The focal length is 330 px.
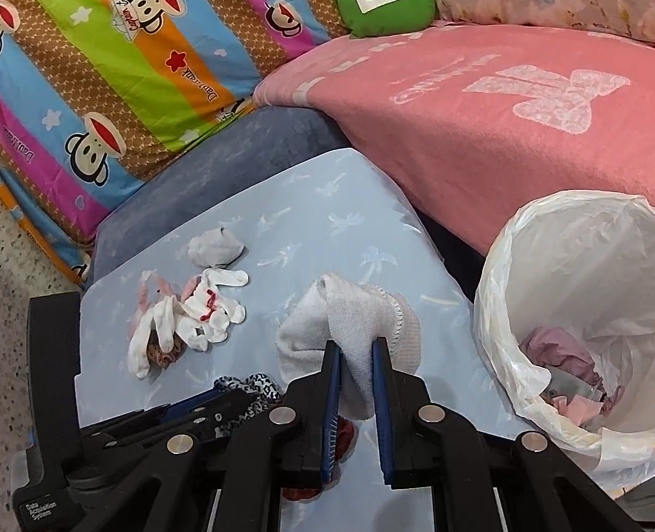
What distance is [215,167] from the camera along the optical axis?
750 mm

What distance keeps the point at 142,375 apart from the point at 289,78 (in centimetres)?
88.7

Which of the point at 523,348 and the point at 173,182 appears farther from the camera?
the point at 173,182

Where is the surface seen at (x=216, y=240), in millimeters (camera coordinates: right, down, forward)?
(-134, -31, 386)

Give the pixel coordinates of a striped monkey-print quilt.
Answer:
[104,46]

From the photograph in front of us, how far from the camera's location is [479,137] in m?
0.361

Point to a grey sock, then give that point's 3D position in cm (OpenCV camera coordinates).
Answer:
(350,325), at (0.8, 2.0, 11.4)

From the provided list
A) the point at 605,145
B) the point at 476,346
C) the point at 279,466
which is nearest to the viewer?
the point at 279,466

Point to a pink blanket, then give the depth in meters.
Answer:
(543,116), 0.307 meters

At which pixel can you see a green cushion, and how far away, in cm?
[388,4], 86.6 cm

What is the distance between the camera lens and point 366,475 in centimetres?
18.8

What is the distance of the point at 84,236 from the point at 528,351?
117.1 cm

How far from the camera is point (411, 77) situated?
519mm

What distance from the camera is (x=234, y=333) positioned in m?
0.327

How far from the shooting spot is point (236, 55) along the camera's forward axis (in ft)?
2.831

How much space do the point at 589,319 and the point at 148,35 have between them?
3.859ft

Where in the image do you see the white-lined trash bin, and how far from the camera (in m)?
[607,309], 0.296 m

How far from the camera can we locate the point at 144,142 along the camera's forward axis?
33.29 inches

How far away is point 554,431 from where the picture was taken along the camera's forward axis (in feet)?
0.464

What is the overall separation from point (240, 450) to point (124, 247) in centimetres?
74.1

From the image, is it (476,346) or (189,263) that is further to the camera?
(189,263)

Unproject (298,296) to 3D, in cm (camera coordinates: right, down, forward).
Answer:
(-2.9, 3.0, 32.7)
